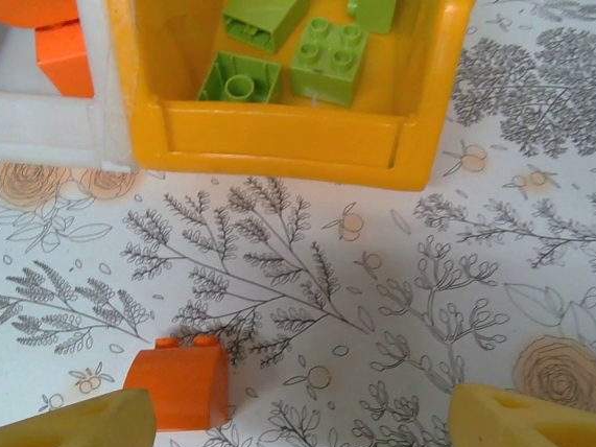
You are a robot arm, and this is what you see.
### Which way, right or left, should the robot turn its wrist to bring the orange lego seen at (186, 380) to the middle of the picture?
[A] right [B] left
B

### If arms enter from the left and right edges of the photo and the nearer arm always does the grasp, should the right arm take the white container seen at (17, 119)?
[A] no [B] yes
A

